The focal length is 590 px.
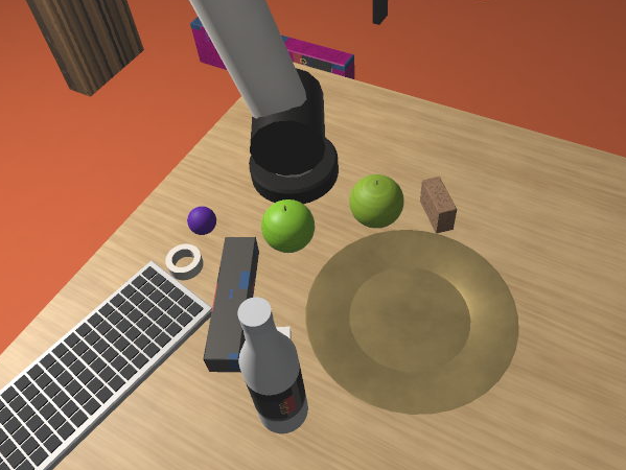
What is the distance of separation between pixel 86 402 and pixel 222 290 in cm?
21.2

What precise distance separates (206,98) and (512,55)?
135.2cm

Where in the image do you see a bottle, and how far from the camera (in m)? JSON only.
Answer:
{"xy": [271, 369], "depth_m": 0.567}

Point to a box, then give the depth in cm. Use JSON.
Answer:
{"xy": [228, 302], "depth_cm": 75.9}

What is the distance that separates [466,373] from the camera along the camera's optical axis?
70.6 centimetres

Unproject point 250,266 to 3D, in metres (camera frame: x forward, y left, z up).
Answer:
(0.790, 0.085, -0.043)

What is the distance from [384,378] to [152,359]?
29.1 cm

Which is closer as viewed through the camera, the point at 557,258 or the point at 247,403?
the point at 247,403

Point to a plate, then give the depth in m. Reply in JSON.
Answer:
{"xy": [412, 322], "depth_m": 0.760}

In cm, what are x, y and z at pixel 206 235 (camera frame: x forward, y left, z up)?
(87.6, 15.9, -0.1)

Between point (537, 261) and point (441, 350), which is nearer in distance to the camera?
point (441, 350)

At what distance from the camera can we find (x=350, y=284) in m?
0.797

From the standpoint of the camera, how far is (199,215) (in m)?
0.846

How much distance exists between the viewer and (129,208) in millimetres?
2195

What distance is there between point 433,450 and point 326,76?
27.15 inches

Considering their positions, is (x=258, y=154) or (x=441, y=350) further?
(x=258, y=154)

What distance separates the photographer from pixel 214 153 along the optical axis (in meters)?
0.983

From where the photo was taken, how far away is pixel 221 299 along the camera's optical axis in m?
0.762

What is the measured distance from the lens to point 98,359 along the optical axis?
74.4cm

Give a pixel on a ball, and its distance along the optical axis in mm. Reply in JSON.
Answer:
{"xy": [202, 220], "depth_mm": 846}

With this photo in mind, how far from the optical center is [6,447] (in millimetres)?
683
